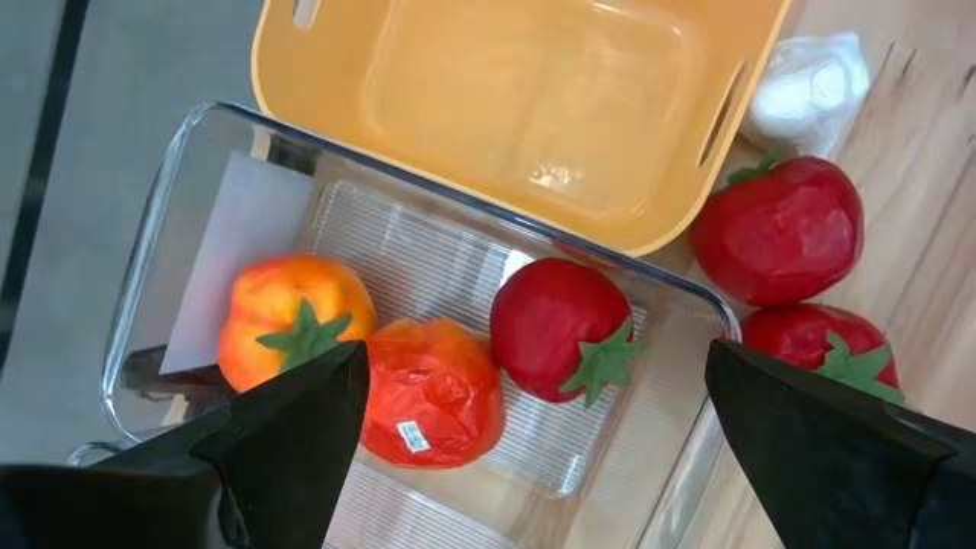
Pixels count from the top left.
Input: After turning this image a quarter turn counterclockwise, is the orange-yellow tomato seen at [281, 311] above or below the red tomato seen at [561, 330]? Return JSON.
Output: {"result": "below"}
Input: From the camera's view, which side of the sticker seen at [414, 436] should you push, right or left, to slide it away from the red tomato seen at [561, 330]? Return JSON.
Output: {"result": "right"}
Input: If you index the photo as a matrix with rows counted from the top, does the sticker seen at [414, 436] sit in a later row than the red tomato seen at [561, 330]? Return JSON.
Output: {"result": "yes"}
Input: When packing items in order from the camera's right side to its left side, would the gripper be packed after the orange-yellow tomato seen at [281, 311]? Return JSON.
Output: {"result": "no"}
